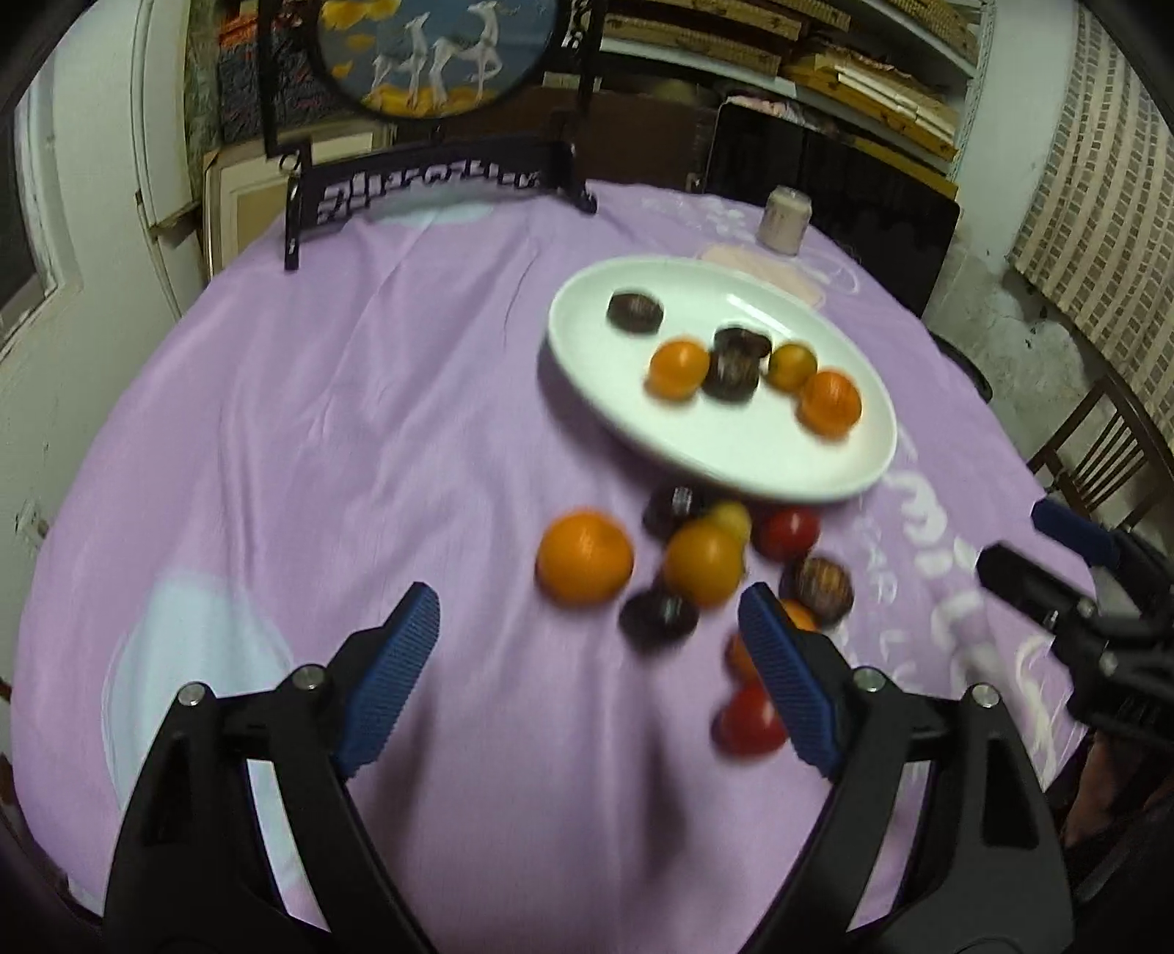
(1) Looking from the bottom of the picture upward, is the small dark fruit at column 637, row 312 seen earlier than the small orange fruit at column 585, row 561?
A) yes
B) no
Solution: B) no
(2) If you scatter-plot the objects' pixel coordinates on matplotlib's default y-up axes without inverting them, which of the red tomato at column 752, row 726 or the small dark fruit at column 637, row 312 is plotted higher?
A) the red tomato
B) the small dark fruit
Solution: A) the red tomato
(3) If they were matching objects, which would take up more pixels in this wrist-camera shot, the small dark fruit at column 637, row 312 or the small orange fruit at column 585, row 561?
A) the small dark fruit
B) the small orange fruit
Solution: B) the small orange fruit
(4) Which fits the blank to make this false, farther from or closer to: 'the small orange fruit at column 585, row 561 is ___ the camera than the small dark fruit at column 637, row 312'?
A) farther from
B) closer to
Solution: A) farther from
